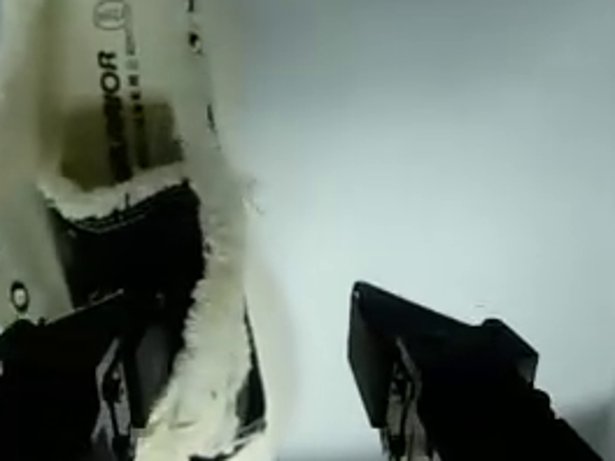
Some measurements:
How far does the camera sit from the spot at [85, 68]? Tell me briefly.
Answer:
167mm or so.
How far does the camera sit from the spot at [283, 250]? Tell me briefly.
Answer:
214mm or so.
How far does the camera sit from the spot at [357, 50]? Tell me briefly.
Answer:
187mm or so.
